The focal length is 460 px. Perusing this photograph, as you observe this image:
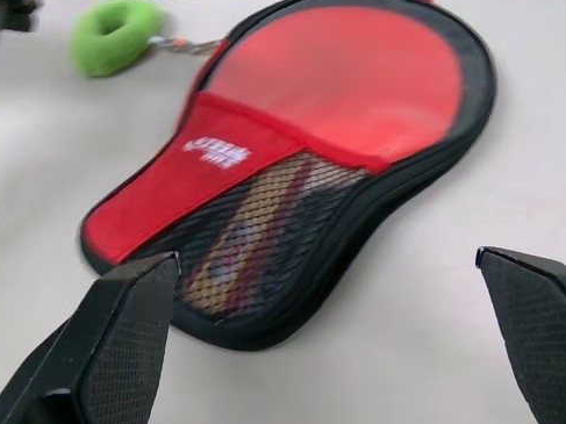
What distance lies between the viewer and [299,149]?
24.2cm

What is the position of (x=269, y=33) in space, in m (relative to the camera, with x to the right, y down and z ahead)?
(-0.010, -0.124, 0.320)

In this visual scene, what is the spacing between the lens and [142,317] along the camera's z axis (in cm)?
7.8

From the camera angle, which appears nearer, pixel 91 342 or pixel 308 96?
pixel 91 342

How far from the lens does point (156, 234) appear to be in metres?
0.215

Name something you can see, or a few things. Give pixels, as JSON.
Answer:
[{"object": "green ring", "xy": [116, 36]}]

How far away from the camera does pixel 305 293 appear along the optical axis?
0.205 m

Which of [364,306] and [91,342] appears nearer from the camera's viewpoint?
[91,342]

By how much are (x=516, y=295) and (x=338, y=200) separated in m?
0.139

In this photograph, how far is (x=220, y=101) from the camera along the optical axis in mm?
272

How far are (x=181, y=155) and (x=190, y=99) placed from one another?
54mm

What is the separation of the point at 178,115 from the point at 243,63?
5.5 centimetres

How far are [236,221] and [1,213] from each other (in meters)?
0.143

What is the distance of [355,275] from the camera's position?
232mm

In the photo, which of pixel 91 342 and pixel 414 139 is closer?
pixel 91 342

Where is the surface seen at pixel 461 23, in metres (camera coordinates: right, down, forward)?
(0.123, -0.129, 0.318)

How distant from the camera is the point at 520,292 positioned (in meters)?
0.086

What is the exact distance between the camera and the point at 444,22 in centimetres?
31.9
